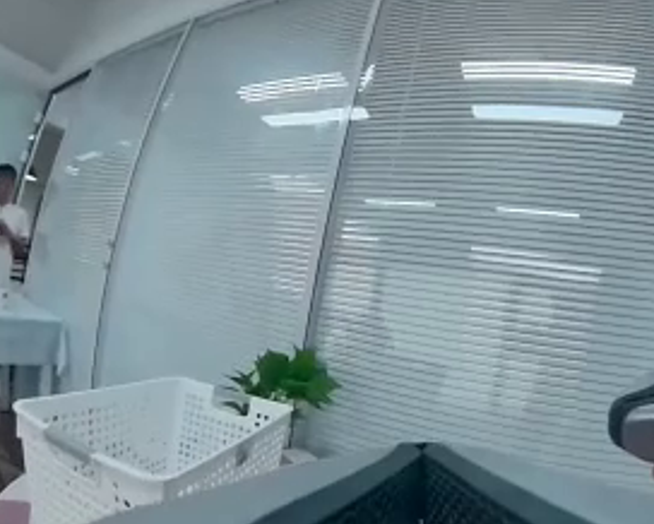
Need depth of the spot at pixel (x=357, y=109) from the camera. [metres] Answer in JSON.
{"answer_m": 1.12}
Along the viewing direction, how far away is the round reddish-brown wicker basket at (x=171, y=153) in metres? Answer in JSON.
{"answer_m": null}
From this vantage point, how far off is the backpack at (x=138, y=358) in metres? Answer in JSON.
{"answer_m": null}
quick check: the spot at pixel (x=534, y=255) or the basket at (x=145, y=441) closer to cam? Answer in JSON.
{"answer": "basket at (x=145, y=441)"}
